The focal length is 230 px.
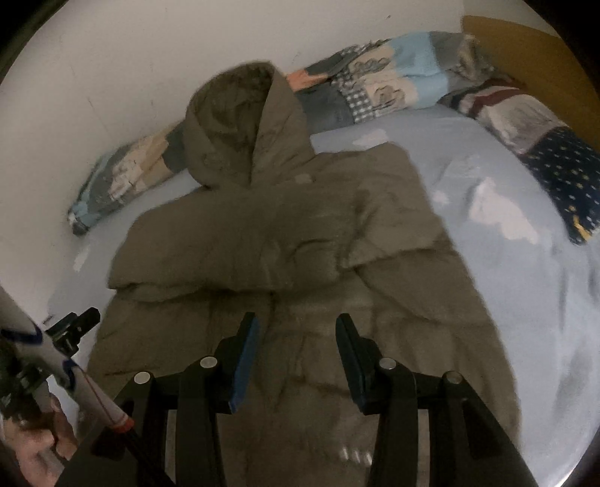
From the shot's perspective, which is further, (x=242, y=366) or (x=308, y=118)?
(x=308, y=118)

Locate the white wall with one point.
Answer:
(131, 56)

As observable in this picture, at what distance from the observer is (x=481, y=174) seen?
291 millimetres

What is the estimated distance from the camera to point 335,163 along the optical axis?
0.318 meters

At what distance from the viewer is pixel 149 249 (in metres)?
0.267

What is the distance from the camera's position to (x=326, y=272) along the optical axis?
197mm

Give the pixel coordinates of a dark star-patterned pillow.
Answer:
[563, 176]

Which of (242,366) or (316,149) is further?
(316,149)

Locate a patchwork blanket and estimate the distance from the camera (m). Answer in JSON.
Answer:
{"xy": [383, 82], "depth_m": 0.429}

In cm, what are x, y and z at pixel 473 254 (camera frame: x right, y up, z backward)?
(21.8, 0.6, -22.0)

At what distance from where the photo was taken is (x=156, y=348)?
22.3cm

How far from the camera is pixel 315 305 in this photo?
207 millimetres

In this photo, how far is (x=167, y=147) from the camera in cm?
56.8

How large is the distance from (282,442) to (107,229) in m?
0.820

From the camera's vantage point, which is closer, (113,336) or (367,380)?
(367,380)

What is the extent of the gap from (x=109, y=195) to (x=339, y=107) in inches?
32.14

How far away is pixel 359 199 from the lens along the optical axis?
24.3 cm

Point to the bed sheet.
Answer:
[525,285]

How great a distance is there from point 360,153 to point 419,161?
0.141 meters

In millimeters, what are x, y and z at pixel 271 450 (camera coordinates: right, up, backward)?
(-19, -154, -137)

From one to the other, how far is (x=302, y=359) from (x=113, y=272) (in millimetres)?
333
